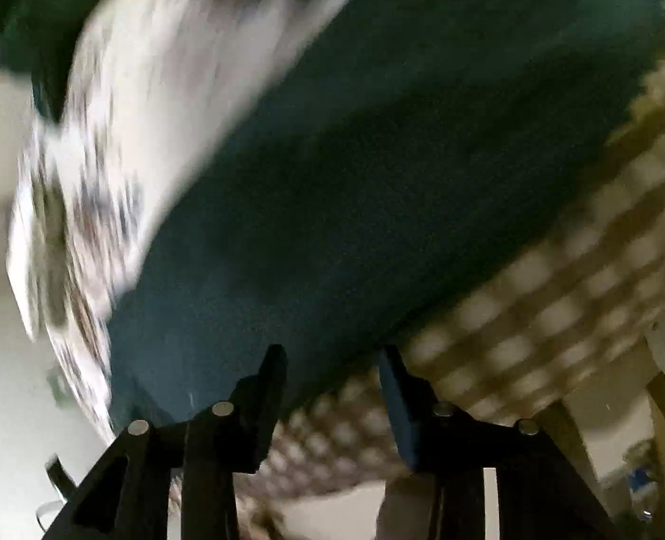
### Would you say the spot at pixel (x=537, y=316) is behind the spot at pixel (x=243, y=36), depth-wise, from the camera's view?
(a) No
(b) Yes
a

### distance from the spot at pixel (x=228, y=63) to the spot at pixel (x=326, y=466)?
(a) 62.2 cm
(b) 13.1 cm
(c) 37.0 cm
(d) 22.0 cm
c

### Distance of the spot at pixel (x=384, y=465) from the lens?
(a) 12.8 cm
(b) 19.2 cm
b

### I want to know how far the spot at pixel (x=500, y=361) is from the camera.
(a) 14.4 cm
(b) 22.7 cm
a

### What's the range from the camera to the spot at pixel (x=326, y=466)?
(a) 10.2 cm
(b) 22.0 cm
b

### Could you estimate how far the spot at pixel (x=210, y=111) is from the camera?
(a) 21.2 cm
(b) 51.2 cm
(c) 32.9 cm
a

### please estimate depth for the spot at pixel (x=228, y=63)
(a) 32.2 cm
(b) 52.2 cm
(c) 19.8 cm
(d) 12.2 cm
c

